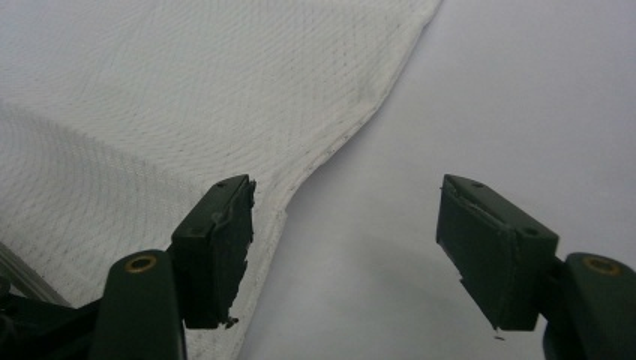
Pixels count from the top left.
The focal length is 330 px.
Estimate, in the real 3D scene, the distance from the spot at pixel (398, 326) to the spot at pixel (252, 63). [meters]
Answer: ~0.168 meters
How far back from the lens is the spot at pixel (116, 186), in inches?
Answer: ~6.7 inches
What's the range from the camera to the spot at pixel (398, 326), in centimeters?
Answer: ~12.9 centimeters
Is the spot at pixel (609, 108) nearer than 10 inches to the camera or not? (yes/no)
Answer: yes
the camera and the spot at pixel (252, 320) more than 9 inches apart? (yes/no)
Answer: no
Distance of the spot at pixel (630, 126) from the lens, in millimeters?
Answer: ~155 millimeters
